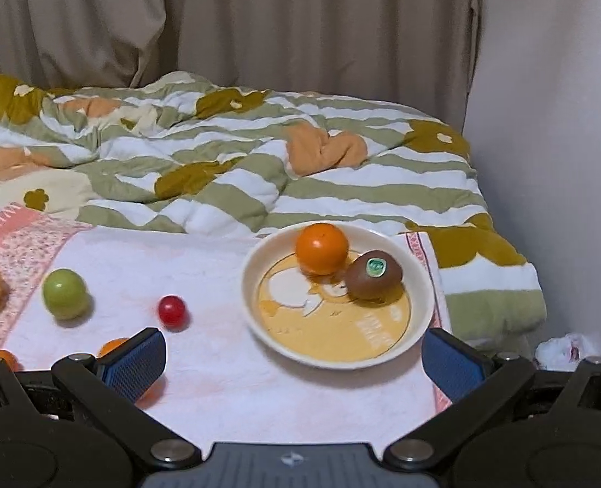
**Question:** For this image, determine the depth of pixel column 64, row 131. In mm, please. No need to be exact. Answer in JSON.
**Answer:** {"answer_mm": 1020}

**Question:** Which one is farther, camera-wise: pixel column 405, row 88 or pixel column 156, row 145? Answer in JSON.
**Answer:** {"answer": "pixel column 405, row 88"}

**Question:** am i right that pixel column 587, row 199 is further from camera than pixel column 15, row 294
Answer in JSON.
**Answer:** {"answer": true}

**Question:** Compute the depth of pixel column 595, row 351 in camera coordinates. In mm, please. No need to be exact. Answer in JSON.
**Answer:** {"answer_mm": 643}

